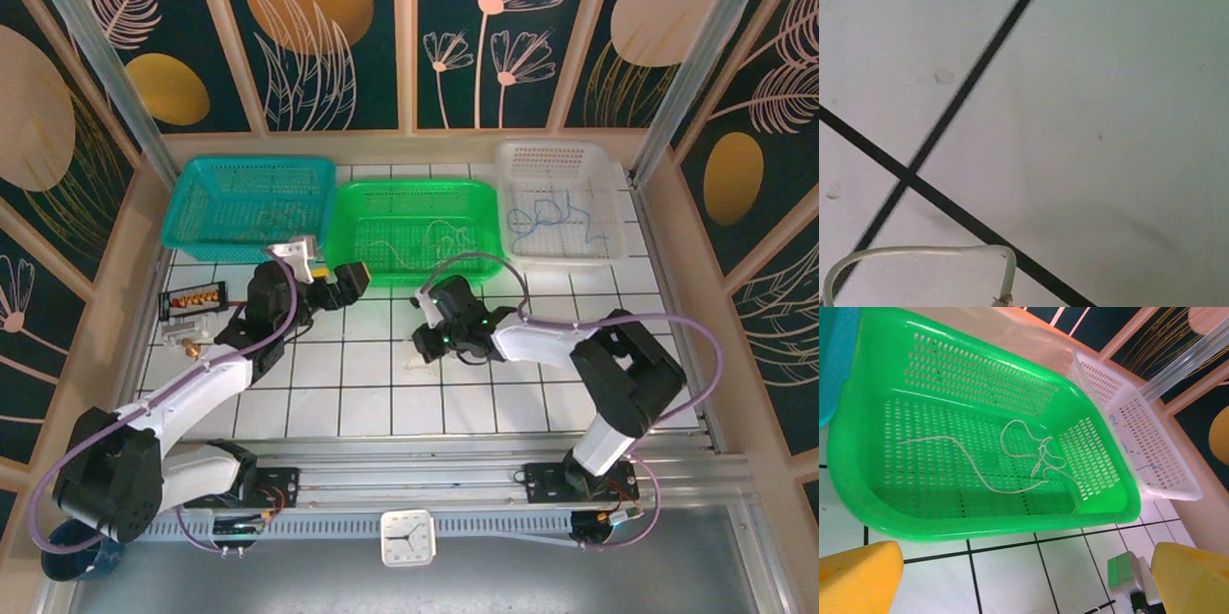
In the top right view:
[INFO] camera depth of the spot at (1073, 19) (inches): 5.3
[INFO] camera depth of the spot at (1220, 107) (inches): 4.8
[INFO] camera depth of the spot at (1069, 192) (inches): 5.0
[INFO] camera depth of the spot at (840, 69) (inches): 5.9
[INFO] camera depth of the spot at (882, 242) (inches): 5.3
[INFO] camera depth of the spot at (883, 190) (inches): 5.4
